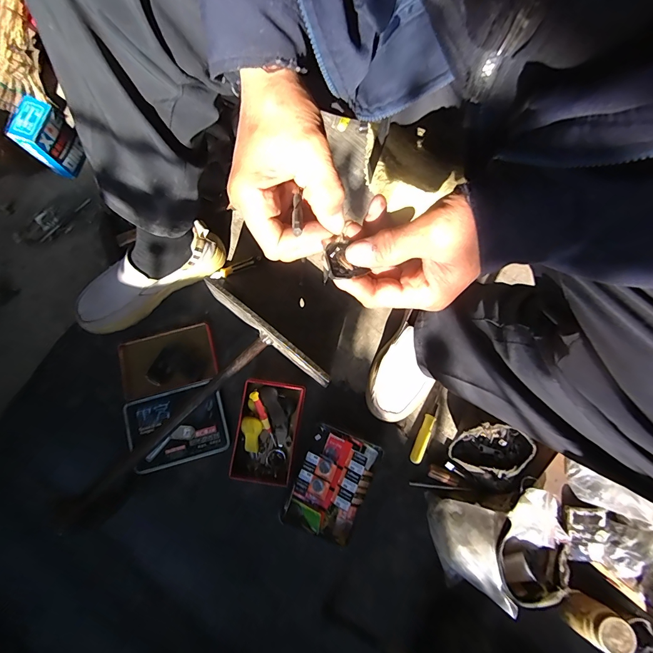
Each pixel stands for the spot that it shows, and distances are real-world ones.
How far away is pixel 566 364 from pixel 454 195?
6.16 inches

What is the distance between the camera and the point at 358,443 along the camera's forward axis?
54.6 centimetres

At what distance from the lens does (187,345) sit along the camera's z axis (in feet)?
2.014

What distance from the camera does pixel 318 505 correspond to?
53.3cm

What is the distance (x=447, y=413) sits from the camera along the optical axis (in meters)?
0.594

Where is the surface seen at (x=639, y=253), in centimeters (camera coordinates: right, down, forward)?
(18.0, -4.2, 20.3)

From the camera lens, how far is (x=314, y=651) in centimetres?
52.6

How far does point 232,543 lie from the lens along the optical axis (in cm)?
57.5

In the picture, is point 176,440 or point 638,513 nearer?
point 638,513

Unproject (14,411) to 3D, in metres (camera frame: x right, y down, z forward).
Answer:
(-0.524, 0.142, 0.592)

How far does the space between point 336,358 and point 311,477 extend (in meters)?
0.195

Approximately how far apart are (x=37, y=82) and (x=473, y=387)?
88.6cm

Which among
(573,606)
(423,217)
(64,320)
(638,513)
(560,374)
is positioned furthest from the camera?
(64,320)

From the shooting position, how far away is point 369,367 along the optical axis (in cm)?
60.9

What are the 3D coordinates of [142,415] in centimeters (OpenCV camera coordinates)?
(-30.3, 14.6, 58.0)

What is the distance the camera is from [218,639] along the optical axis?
0.536 m

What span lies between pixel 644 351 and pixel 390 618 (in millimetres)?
517

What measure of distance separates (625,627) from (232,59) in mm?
754

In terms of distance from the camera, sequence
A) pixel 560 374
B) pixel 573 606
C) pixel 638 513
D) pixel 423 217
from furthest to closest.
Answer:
1. pixel 573 606
2. pixel 638 513
3. pixel 560 374
4. pixel 423 217

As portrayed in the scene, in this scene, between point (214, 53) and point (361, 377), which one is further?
point (361, 377)

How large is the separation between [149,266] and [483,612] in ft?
2.373

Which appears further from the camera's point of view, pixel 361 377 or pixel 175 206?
pixel 361 377

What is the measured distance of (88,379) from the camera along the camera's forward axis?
59.6 centimetres
